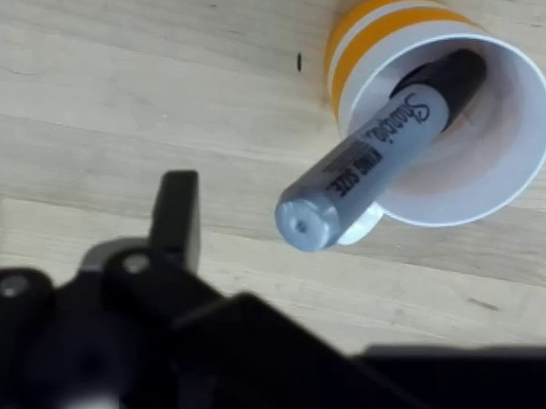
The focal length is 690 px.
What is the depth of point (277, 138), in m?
0.327
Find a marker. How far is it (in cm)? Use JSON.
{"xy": [341, 186], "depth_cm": 19.8}
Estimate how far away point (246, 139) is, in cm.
32.6
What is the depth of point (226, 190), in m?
0.336
